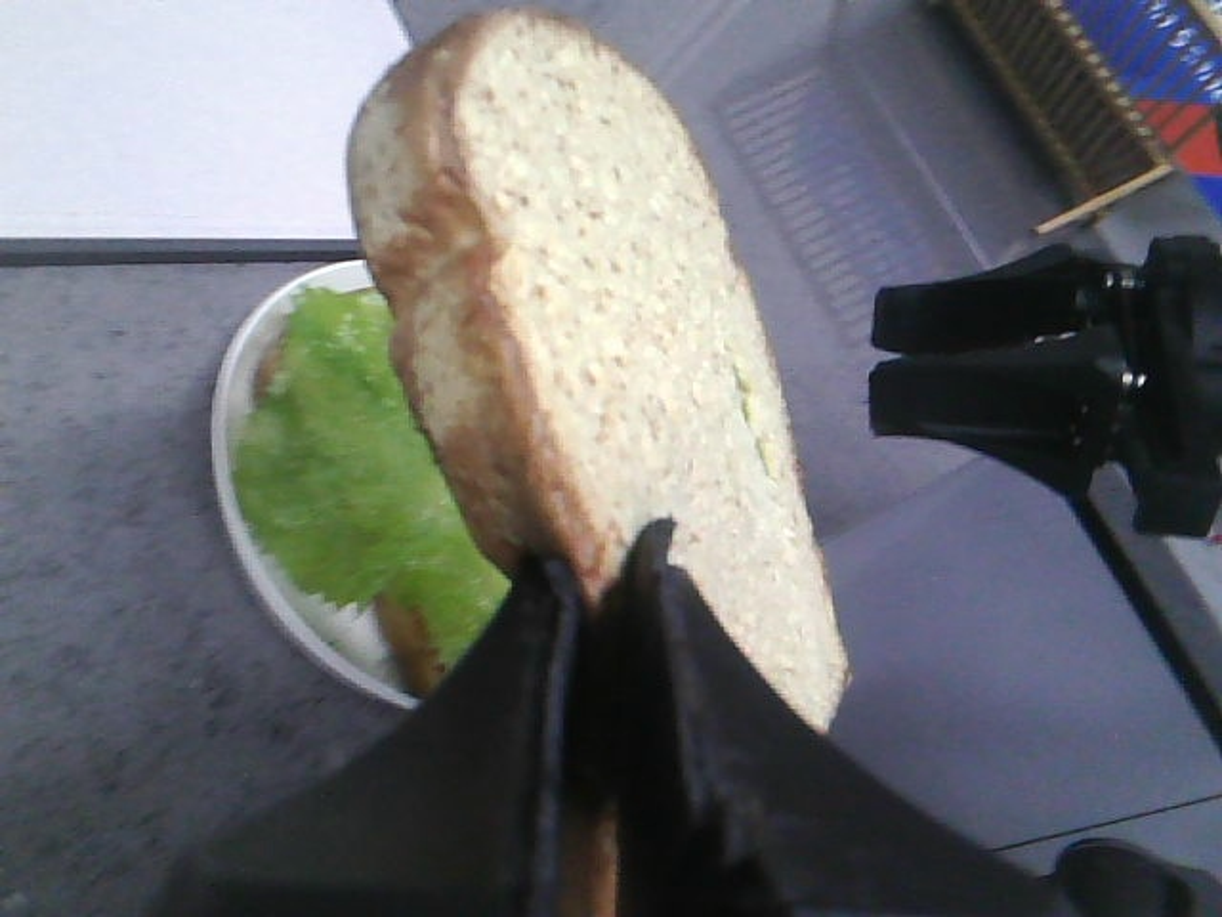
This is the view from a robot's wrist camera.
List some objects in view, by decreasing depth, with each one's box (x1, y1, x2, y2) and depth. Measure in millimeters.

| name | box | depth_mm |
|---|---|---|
| gray plastic basket | [550, 0, 1064, 535] | 891 |
| white cutting board | [0, 0, 409, 239] | 355 |
| green lettuce | [235, 288, 506, 665] | 299 |
| white plate | [212, 262, 416, 709] | 289 |

